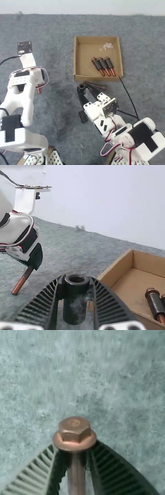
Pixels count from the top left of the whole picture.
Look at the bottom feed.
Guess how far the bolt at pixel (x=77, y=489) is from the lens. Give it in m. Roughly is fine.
Approximately 0.12 m

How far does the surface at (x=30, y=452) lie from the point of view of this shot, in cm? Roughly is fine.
Approximately 13 cm

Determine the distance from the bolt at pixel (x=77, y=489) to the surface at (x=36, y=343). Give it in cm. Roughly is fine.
Approximately 8 cm

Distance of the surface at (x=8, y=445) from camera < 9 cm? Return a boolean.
False

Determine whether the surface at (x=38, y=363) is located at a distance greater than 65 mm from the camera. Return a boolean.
True

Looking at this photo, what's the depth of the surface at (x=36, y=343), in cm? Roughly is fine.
Approximately 13 cm

